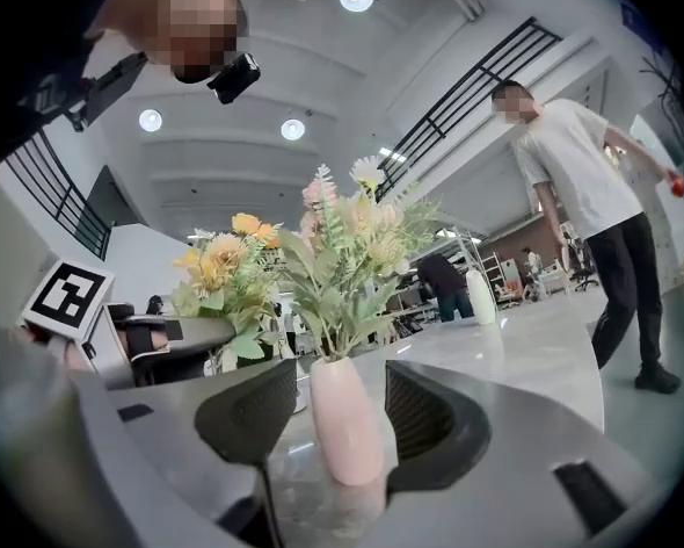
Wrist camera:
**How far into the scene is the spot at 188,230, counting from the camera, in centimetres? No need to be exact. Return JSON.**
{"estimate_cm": 558}

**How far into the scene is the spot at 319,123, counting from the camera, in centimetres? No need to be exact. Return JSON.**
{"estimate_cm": 395}

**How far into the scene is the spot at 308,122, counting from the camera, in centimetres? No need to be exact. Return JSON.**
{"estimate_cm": 385}

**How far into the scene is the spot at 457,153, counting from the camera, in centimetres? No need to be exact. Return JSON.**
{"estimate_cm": 176}

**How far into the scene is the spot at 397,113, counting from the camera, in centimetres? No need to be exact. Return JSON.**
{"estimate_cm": 285}

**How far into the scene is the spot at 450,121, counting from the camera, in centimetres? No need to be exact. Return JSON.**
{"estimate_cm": 189}

